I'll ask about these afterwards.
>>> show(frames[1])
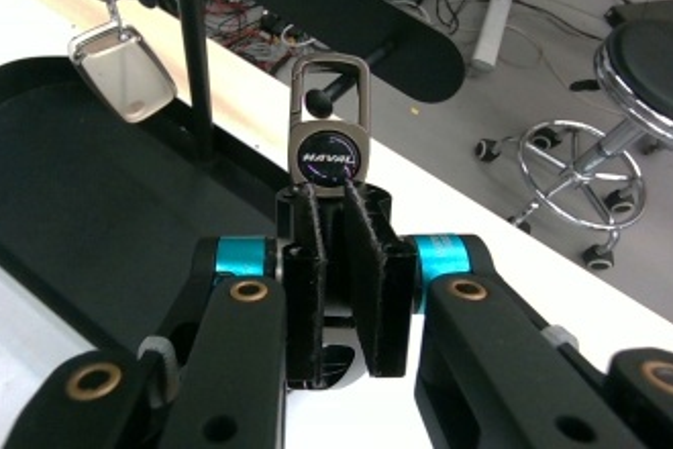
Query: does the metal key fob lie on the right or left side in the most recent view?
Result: left
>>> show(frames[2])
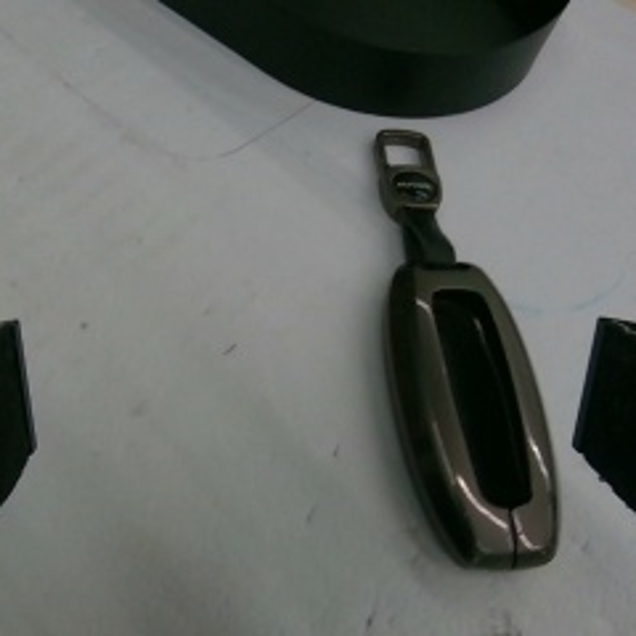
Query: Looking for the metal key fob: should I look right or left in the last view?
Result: right
